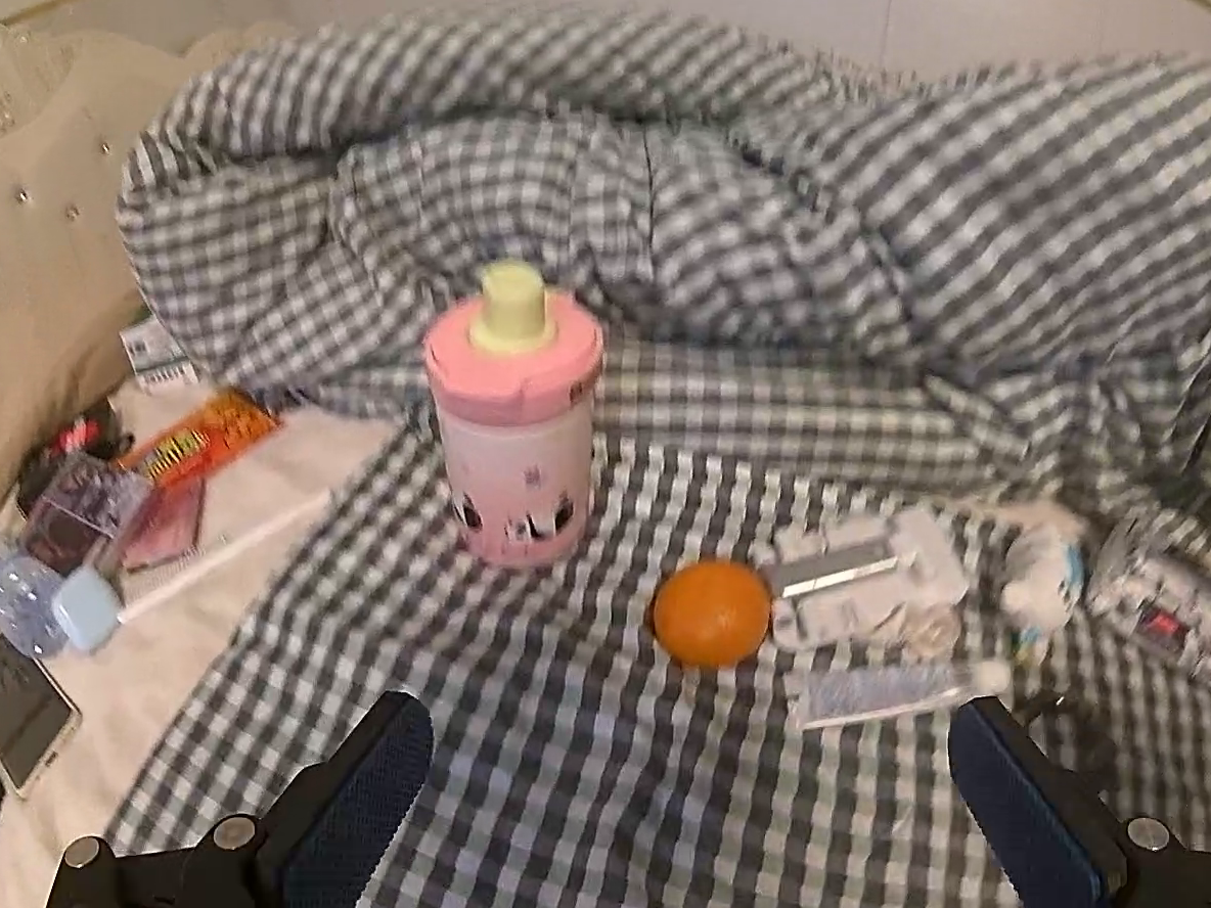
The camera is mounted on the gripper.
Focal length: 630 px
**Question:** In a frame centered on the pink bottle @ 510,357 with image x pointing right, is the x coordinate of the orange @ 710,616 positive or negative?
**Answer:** Positive

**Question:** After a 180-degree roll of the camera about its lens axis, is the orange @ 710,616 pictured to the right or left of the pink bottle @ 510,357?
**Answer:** Left

